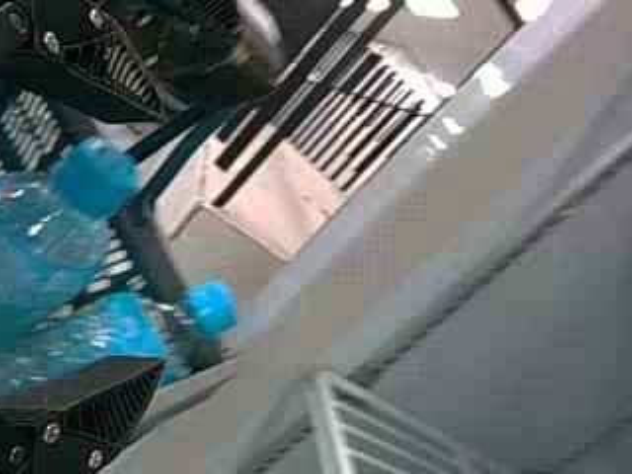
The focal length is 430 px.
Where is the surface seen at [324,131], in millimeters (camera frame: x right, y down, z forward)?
(77, -920, 3726)

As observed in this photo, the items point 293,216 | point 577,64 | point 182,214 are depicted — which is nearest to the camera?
point 577,64

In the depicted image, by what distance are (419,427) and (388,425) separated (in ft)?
0.150

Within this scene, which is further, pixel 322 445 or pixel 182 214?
pixel 182 214

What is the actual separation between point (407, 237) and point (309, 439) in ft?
0.597

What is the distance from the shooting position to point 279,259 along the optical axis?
1130 mm

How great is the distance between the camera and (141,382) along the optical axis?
0.146m

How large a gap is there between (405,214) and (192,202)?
0.878 metres

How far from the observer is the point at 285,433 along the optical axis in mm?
324

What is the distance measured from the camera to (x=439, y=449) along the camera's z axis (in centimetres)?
34.0

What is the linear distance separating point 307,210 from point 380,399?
4.797ft

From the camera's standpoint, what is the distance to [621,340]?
0.353m

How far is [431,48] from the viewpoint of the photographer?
12.508ft

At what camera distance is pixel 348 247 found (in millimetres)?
260

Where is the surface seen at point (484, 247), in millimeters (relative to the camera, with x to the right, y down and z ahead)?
(108, 7, 274)

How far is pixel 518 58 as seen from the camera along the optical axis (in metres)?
0.233

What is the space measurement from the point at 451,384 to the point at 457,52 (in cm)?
399.6

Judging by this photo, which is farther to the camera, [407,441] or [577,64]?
[407,441]

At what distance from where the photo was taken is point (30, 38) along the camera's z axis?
0.360 feet

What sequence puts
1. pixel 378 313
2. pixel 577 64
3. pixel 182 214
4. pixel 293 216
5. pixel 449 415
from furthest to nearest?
pixel 293 216 > pixel 182 214 > pixel 449 415 > pixel 378 313 > pixel 577 64

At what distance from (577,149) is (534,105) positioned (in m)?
0.043

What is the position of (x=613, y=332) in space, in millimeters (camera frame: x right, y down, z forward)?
(240, 78, 345)

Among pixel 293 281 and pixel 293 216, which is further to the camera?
pixel 293 216
